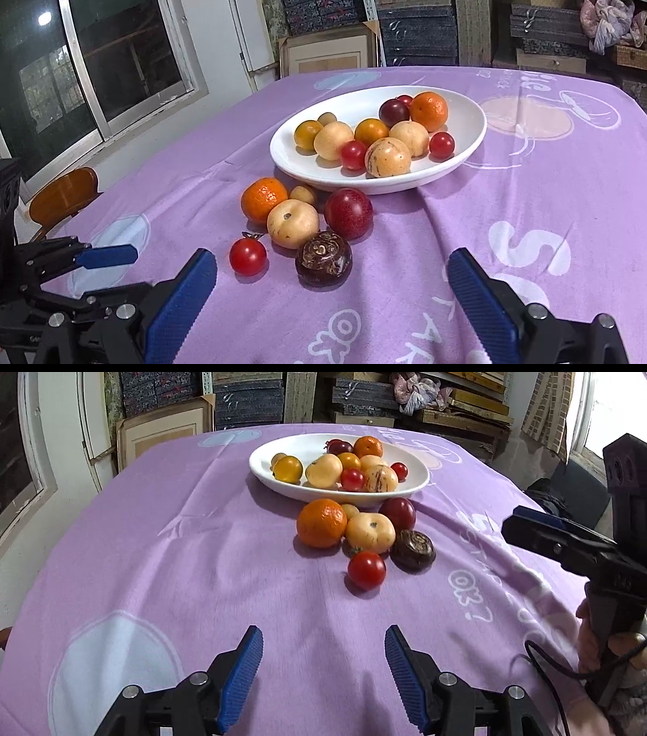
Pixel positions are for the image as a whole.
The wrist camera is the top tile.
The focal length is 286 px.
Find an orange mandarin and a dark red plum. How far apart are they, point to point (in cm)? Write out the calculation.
Orange mandarin: pixel (262, 198), depth ~ 24.7 cm
Dark red plum: pixel (348, 213), depth ~ 21.3 cm
Gap across the image ~ 7.4 cm
Depth gap = 24.7 - 21.3 = 3.4 cm
Total distance = sqrt(gap across the image**2 + depth gap**2) = sqrt(7.4**2 + 3.4**2) = 8.1 cm
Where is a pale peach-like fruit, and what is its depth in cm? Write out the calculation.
Position in the image: (292, 223)
Opposite edges: (271, 239), (312, 206)
Size in the image = sqrt((312 - 271)**2 + (239 - 206)**2) = 53 px
Physical size ~ 4.3 cm
Depth = focal length * physical size / size in the image = 286 * 4.3 / 53 = 23.2 cm
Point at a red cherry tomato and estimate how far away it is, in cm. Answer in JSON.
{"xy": [247, 257], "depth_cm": 20.4}
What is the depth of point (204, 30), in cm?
128.3
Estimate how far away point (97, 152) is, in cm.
98.0
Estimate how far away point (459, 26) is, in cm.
110.8
